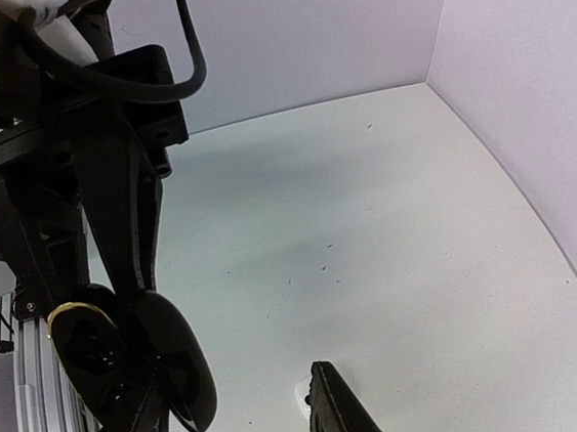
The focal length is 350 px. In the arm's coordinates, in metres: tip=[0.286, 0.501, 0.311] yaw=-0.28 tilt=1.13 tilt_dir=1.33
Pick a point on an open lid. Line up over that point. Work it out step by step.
Open lid: at (177, 362)
Where the gripper would land: (265, 425)
Gap right in the picture: about -0.016 m
Gap up in the picture: about 0.005 m
Picture right, in the arm's axes = (cos(yaw), sin(yaw)) = (cos(-0.28), sin(-0.28)) = (0.961, -0.276)
Picture up, in the arm's axes = (-sin(yaw), cos(yaw)) = (0.276, 0.961)
Move = gap right * picture right + gap up * picture up = -0.016 * (0.961, -0.276) + 0.005 * (0.276, 0.961) = (-0.014, 0.009) m
New position = tip + move = (0.286, 0.501) + (-0.014, 0.009) = (0.272, 0.510) m
Distance to move = sqrt((-0.014)^2 + 0.009^2) = 0.017 m
Lined up before the move (within 0.02 m)? 0.017 < 0.02, so yes
